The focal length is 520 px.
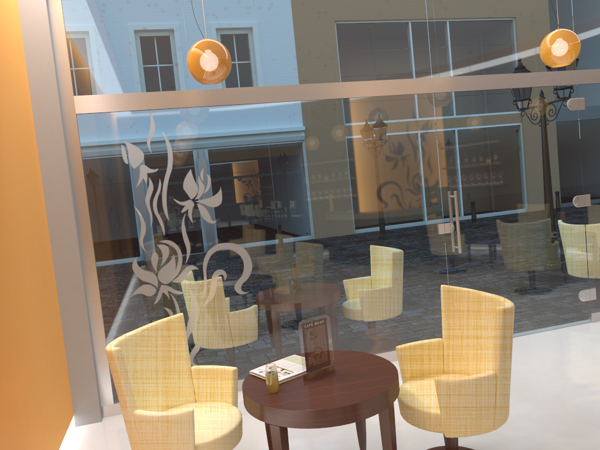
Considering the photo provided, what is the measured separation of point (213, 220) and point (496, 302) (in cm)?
243

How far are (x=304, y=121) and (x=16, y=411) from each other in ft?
10.2

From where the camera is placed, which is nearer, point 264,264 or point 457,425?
point 457,425

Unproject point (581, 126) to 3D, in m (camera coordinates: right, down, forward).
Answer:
(2.91, -1.02, 5.38)

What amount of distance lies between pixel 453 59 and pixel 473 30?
1.15ft

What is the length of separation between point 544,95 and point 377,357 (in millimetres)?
3591

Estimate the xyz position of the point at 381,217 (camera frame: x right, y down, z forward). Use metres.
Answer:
(0.77, -0.07, 4.87)

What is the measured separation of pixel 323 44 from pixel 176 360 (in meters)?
2.99

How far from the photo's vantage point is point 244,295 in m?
4.58

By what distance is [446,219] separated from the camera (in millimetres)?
5037

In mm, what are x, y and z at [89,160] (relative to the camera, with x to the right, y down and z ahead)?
(-1700, -519, 4206)

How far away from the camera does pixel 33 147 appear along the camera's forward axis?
3896 mm

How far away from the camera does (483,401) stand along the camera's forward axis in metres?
2.71

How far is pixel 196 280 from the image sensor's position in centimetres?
447

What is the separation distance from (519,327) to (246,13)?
4.02 meters

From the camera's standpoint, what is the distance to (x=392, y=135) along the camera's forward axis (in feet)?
15.9

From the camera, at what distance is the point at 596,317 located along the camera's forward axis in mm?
5525

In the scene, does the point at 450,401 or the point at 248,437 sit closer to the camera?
the point at 450,401

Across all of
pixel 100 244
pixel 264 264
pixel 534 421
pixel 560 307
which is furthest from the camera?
pixel 560 307

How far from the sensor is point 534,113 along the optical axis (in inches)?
206

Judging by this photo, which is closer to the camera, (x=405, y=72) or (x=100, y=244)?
(x=100, y=244)

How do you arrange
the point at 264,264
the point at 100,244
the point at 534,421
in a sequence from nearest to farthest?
1. the point at 534,421
2. the point at 100,244
3. the point at 264,264

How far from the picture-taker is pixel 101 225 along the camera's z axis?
425cm
